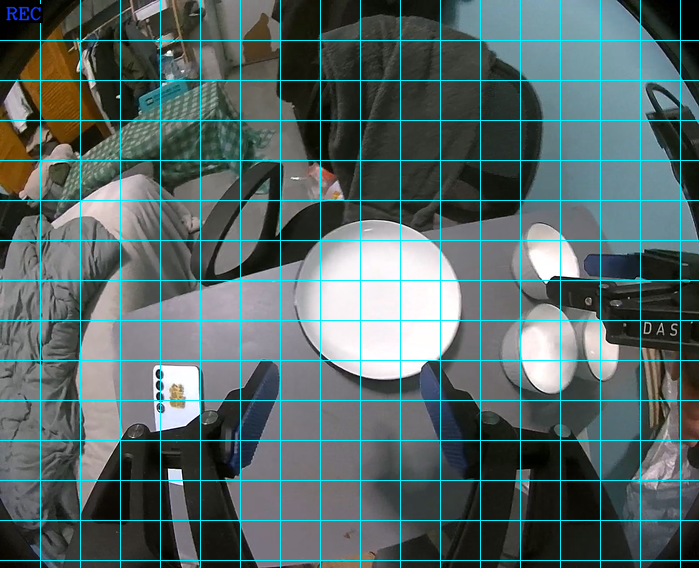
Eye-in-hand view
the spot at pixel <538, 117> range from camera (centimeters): 28
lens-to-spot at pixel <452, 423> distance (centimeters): 8
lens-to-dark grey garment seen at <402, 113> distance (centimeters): 38
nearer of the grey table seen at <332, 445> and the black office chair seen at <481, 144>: grey table
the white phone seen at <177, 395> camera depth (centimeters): 25
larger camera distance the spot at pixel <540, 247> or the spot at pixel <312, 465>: spot at pixel <540, 247>
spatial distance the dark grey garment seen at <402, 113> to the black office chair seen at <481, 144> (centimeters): 15
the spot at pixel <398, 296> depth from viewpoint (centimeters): 30
